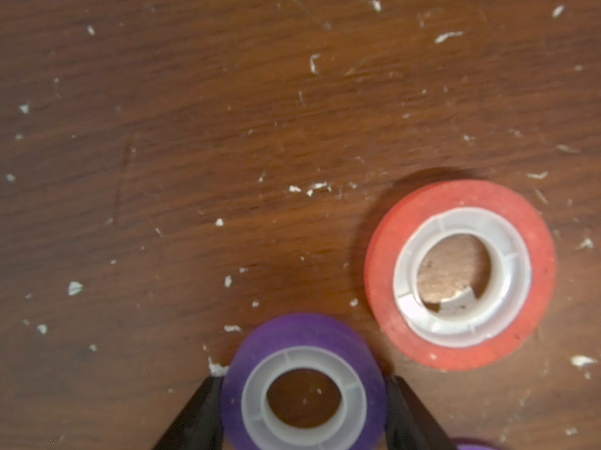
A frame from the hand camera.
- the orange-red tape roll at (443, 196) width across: 5.5 cm
